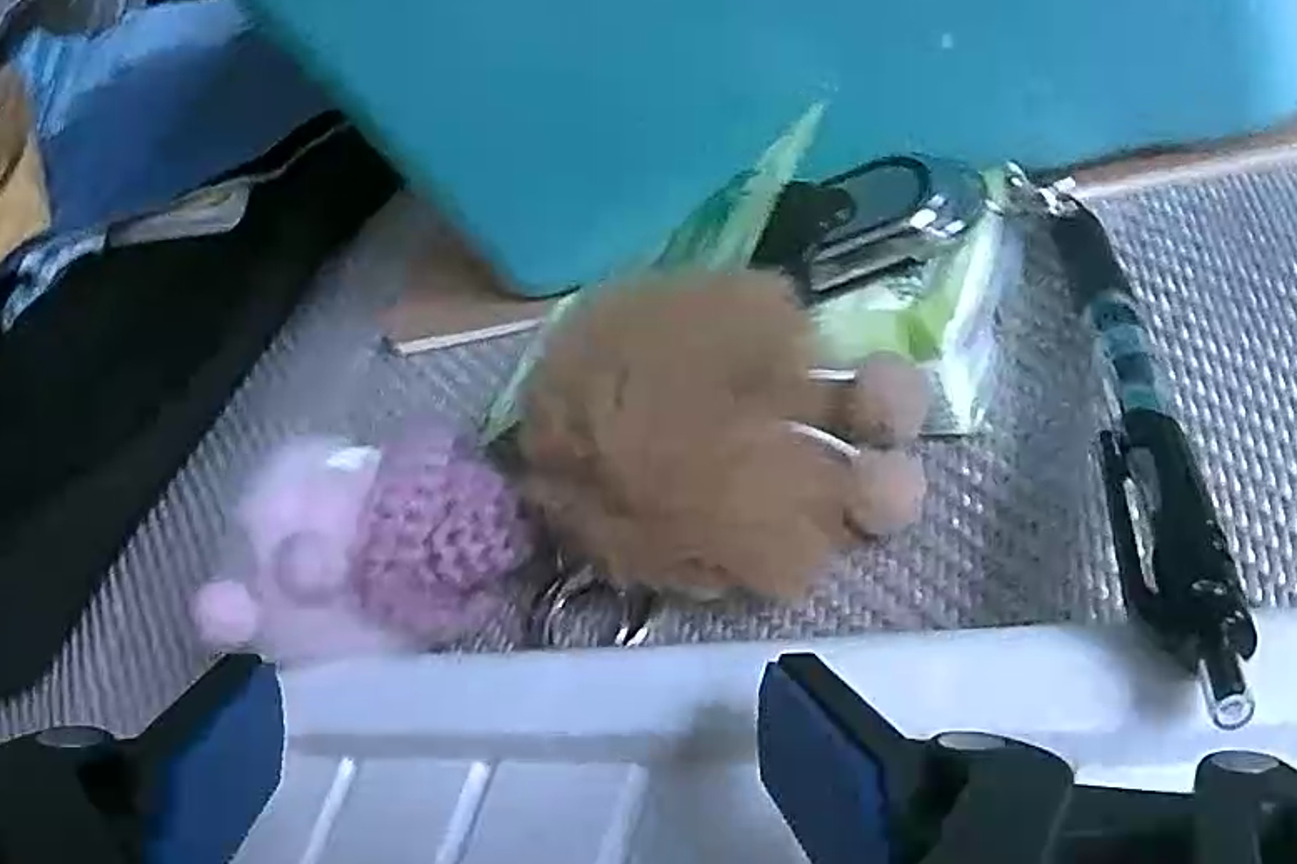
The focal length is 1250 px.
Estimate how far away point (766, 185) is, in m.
0.232
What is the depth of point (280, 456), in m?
0.238
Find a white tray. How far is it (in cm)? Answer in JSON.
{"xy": [557, 834], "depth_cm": 18.7}
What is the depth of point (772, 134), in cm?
25.4
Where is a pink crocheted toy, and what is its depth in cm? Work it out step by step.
Position in the image: (370, 549)
Edge pixels: (249, 550), (530, 550)
Apparent size = 530 - 249 = 281 px
Actual size ≈ 5.3 cm
Distance = focal length * actual size / apparent size = 1250 * 5.3 / 281 = 23.6 cm
